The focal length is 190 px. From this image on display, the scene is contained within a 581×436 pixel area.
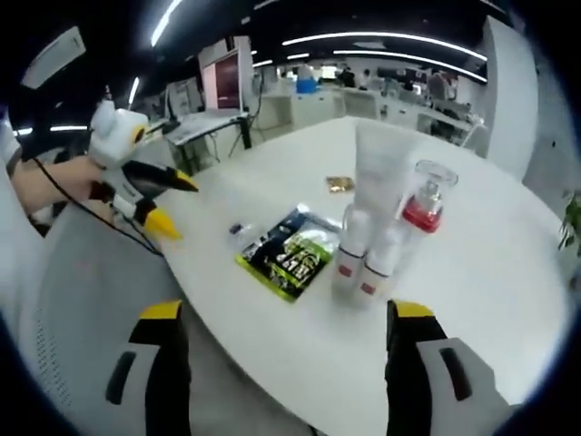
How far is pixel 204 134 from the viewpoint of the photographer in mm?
523

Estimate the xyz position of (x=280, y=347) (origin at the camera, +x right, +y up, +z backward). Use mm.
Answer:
(-8, -143, -180)

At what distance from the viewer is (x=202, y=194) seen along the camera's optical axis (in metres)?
0.452

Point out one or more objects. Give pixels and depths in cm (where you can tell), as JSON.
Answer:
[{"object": "grey chair", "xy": [73, 300]}, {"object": "gold sachet", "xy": [340, 183], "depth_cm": 42.2}, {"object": "tall white tube", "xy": [381, 168], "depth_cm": 15.1}, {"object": "small clear bag", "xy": [239, 230]}]

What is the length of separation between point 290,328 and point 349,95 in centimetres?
218.3

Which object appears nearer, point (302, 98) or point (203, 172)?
point (203, 172)

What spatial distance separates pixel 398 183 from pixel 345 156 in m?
0.429

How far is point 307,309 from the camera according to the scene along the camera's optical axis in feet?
0.705

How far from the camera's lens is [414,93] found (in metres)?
2.573

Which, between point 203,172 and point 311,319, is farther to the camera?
point 203,172

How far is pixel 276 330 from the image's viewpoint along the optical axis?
19.8 cm

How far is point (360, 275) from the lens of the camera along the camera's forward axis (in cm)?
17.3

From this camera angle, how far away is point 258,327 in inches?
7.92

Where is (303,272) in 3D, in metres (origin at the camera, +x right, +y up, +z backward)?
(0.022, -0.072, -0.254)

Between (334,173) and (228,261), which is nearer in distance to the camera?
(228,261)

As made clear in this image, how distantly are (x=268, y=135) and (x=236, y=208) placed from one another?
305.7 cm

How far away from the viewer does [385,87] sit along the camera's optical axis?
9.813 ft

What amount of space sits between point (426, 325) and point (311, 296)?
17.6cm
